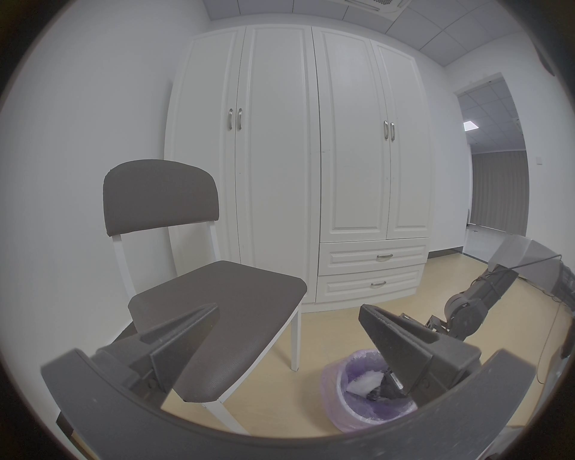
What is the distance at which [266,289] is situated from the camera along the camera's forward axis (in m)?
0.384

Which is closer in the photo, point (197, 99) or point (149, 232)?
point (197, 99)

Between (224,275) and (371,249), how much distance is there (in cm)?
74.0

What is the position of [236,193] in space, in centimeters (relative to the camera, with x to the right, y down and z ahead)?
(-23.6, -17.7, 69.1)

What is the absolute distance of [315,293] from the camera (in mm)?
832

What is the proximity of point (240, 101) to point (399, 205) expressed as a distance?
0.995 m

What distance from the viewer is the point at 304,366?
0.524m

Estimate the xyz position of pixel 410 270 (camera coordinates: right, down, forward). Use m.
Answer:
(0.817, 0.263, 0.843)

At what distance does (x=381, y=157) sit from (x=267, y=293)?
2.729ft

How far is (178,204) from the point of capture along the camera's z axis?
0.422 m

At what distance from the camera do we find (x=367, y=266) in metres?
0.807

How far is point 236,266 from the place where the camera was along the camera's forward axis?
0.514 m

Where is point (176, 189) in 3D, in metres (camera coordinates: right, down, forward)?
(-0.345, -0.132, 0.414)

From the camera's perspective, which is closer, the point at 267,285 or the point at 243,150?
the point at 267,285

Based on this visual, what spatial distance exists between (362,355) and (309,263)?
49.1 cm

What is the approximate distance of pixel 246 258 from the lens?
2.510 ft

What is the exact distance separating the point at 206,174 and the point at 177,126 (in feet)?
1.389

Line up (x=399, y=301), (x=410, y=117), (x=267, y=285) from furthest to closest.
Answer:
(x=399, y=301) > (x=410, y=117) > (x=267, y=285)

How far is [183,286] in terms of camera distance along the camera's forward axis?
36.8 centimetres

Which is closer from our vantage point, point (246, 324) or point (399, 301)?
point (246, 324)

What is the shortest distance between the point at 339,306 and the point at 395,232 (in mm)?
557

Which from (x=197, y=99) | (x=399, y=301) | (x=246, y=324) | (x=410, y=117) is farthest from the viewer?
(x=399, y=301)

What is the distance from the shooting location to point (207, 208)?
522 millimetres
